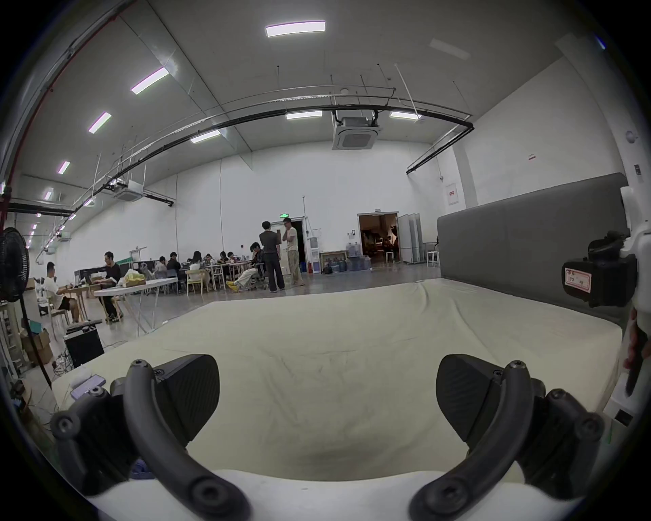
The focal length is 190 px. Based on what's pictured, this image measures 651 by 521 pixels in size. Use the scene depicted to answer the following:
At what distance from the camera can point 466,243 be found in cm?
107.4

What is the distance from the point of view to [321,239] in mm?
7219

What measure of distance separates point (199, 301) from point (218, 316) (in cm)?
362.0

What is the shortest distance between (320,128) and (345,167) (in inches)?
72.43

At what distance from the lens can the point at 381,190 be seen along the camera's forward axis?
7.195 meters

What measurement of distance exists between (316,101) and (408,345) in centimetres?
624.9

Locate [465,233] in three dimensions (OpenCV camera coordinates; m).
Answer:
(0.935, -0.183, 1.066)

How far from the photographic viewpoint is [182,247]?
6.985m

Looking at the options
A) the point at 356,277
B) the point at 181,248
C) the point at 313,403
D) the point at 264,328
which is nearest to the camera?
the point at 313,403

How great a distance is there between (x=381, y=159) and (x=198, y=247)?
8484mm

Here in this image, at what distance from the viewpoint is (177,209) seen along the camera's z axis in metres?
6.907

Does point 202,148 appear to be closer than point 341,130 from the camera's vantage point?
No

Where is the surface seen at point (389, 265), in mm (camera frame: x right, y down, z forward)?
(2359, 181, 6915)

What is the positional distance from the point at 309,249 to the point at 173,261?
4.705m

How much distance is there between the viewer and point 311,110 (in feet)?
10.439

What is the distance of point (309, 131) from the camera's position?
6168mm

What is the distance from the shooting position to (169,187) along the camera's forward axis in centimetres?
682.3

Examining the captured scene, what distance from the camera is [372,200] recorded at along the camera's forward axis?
720.7cm

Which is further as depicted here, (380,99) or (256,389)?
(380,99)

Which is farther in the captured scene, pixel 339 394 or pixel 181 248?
pixel 181 248

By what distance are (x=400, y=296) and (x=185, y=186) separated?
964.0cm

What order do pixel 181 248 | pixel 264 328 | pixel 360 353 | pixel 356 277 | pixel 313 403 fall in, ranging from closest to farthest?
pixel 313 403 → pixel 360 353 → pixel 264 328 → pixel 356 277 → pixel 181 248

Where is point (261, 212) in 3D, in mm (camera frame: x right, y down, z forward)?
(-2485, -1896, 7099)
